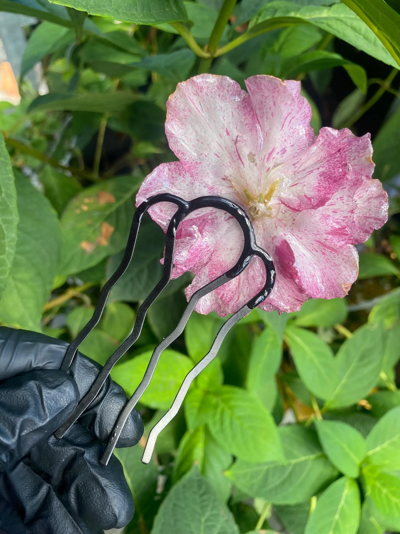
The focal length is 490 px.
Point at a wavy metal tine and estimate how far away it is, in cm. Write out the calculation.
Pixel: (136, 327)
Opposite edges: (61, 437), (179, 208)
Size in pixels = √((179 - 61)² + (437 - 208)²) = 258 px
Actual size ≈ 7.6 cm
Depth = focal length · actual size / size in pixels = 490 · 7.6 / 258 = 14.4 cm
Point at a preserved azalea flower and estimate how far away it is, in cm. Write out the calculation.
Pixel: (269, 187)
Opposite edges: (179, 85), (345, 294)
Size in pixels = √((345 - 179)² + (294 - 85)²) = 267 px
Actual size ≈ 8.0 cm
Depth = focal length · actual size / size in pixels = 490 · 8.0 / 267 = 14.7 cm
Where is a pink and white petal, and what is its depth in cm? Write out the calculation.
Pixel: (212, 127)
Opposite edges: (197, 76), (227, 178)
Size in pixels = √((227 - 197)² + (178 - 76)²) = 106 px
Actual size ≈ 3.1 cm
Depth = focal length · actual size / size in pixels = 490 · 3.1 / 106 = 14.3 cm
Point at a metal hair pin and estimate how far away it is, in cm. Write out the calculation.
Pixel: (146, 304)
Opposite edges: (101, 462), (231, 202)
Size in pixels = √((231 - 101)² + (462 - 202)²) = 291 px
Actual size ≈ 8.4 cm
Depth = focal length · actual size / size in pixels = 490 · 8.4 / 291 = 14.1 cm
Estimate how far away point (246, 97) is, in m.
0.142
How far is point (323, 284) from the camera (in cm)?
15.0
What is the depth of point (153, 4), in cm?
15.4
